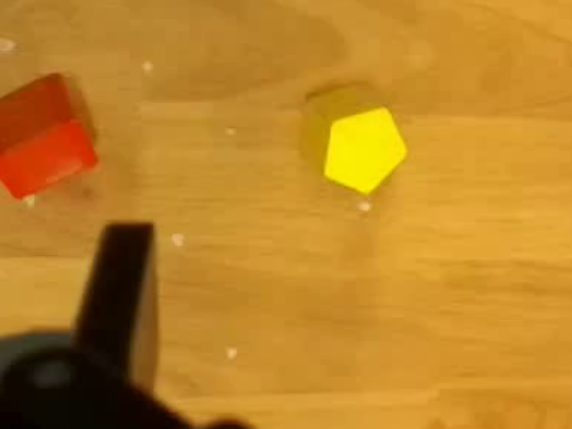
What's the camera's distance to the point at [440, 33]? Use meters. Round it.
0.50m

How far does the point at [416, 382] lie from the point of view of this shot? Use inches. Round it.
23in

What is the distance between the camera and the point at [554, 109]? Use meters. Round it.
0.53m

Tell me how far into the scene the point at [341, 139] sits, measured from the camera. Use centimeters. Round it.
49cm

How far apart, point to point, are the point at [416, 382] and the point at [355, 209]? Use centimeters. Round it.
11cm

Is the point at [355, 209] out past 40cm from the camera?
yes

